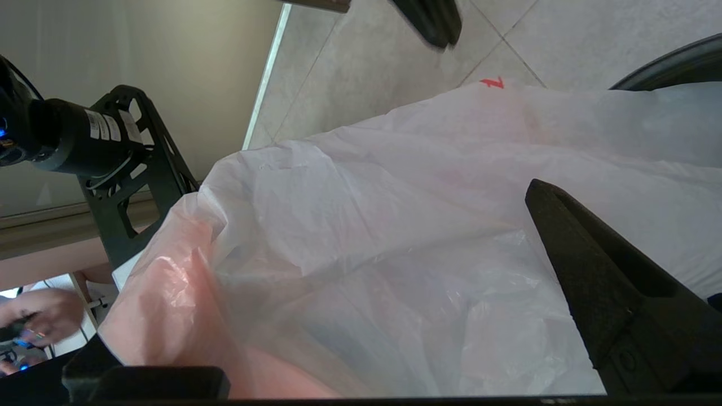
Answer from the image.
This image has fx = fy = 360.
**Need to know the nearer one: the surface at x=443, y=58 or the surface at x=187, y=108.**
the surface at x=443, y=58

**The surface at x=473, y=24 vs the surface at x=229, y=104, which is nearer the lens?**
the surface at x=473, y=24

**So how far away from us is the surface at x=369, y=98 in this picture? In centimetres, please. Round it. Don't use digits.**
seventy-six centimetres

